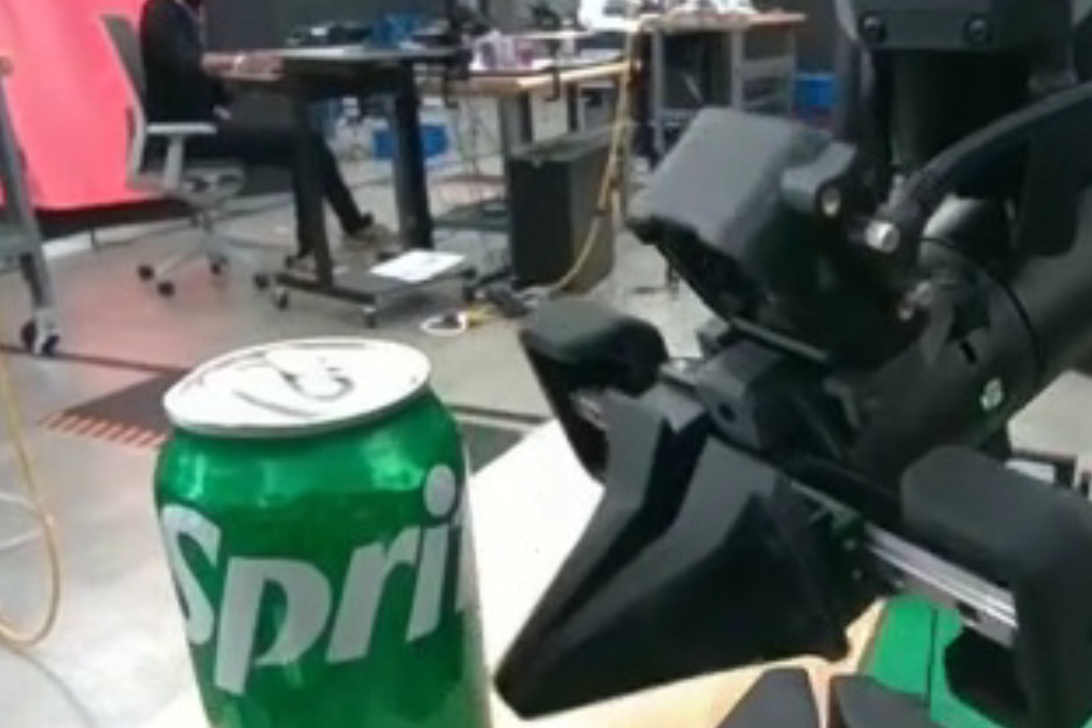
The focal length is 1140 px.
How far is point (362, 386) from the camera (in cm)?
24.3
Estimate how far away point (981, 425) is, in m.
0.29
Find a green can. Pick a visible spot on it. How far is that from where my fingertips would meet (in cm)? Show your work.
Where the fingertips would meet: at (822, 719), depth ≈ 11.0 cm
Green can: at (313, 460), depth ≈ 23.1 cm
Ahead = object depth − fingertip depth = 23.1 − 11.0 = 12.1 cm
Right of the fingertips ≈ -9.2 cm
Down from the fingertips ≈ -3.2 cm
Distance = √(ahead² + right² + down²) = √(12.1² + (-9.2)² + (-3.2)²) = 15.5 cm
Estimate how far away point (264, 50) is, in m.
4.05
